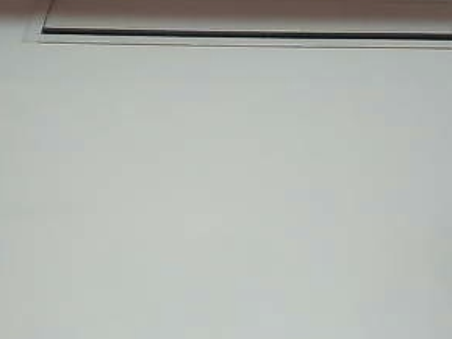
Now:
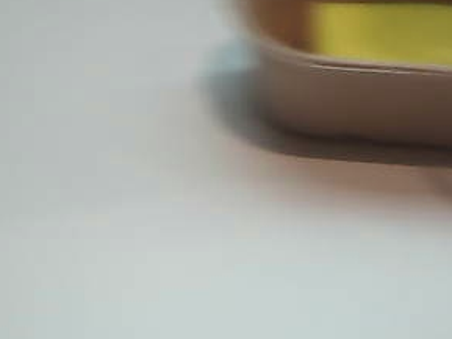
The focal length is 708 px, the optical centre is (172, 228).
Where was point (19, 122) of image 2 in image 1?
[345, 240]
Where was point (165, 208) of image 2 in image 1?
out of view
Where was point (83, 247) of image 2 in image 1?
out of view
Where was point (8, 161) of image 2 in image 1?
[335, 275]
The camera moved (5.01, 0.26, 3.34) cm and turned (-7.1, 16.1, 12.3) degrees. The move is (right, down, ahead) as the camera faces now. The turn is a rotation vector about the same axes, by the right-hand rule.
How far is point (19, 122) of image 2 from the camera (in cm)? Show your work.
In image 1: (345, 240)
Lens distortion: small
Without the rotation = (345, 240) rotated by (7.1, -16.1, -12.3) degrees = (134, 138)
Disparity in x = 134 − 19 = 115 px
Pixels from centre = 134 − 172 = -38 px
Depth = (focal length × move right − pixels from centre × move ahead) / disparity = (708 × 5.01 − (-38) × 3.34) / 115 = (3547.08 − (-126.92)) / 115 = 3674 / 115 = 31.9 cm
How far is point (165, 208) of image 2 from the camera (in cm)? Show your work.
In image 1: out of view, so can't triangulate
Estimated depth ≈ 28.2 cm
